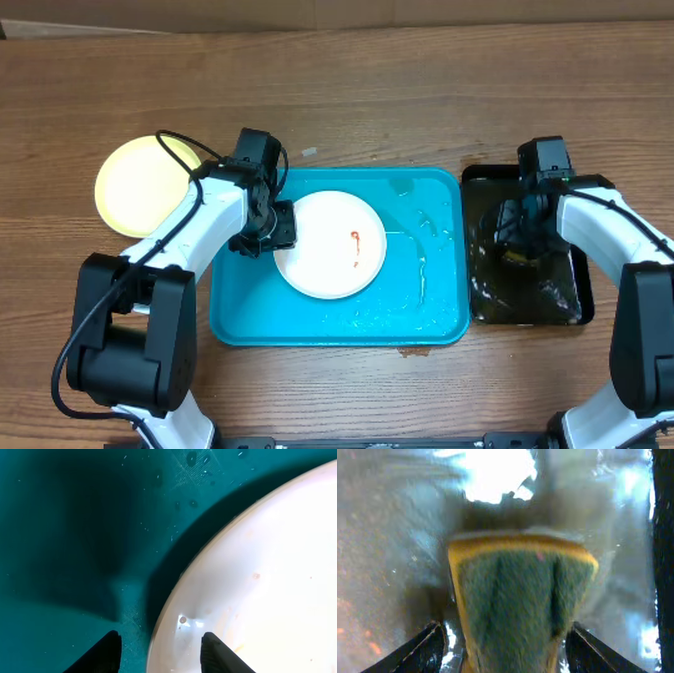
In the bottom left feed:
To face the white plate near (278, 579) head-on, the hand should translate 5.7cm right and 2.2cm up.
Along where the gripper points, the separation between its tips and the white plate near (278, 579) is 1.8cm.
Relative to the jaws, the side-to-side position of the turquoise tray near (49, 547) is 4.6cm left.
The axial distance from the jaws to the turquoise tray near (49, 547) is 1.2cm.
